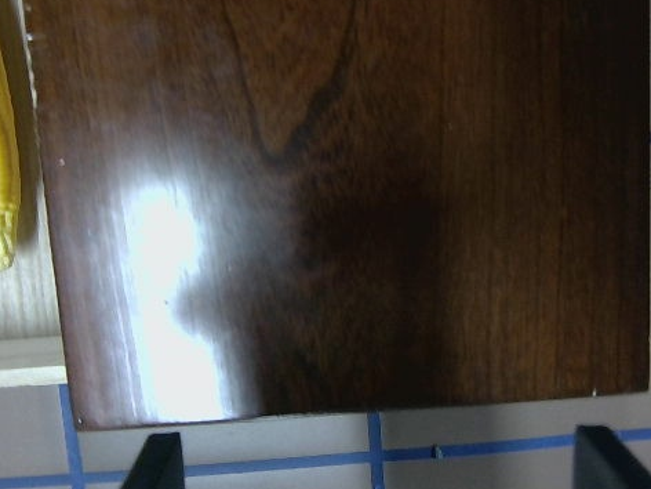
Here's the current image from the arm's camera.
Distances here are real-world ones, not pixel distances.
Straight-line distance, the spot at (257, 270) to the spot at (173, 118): 0.074 metres.
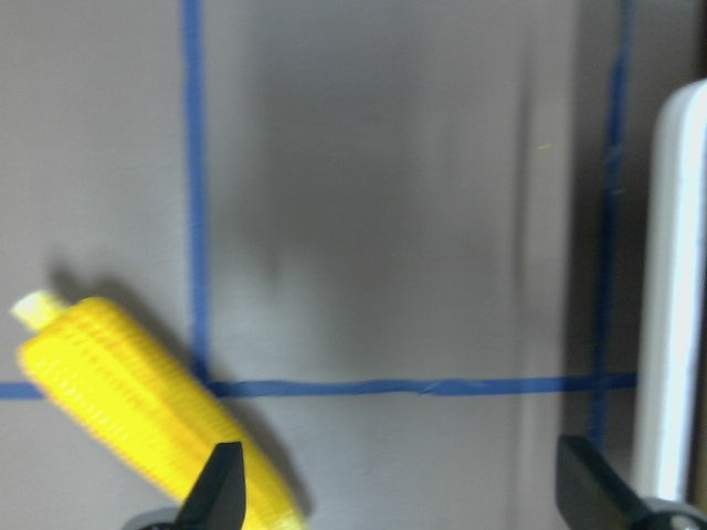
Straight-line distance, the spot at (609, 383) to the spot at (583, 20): 0.224 metres.
